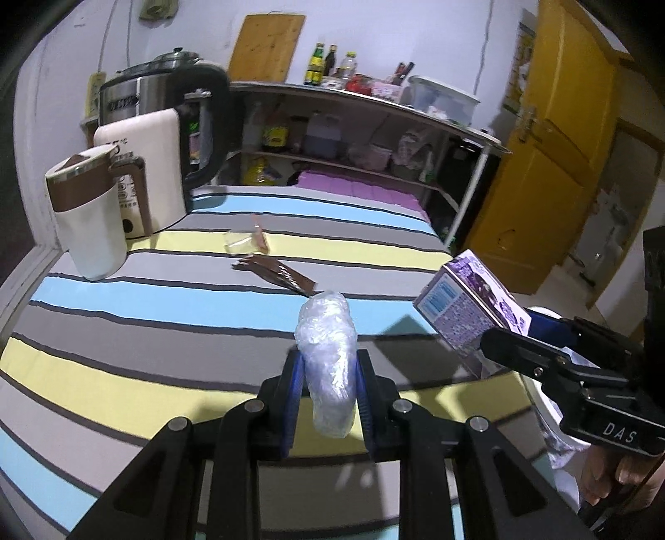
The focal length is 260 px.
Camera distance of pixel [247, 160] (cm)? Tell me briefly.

In this image, the depth of pixel [247, 160] is roughly 113.3 cm.

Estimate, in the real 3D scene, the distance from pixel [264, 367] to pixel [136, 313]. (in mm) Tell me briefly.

Between pixel [264, 367] and pixel [136, 313], the distance is 134 mm.

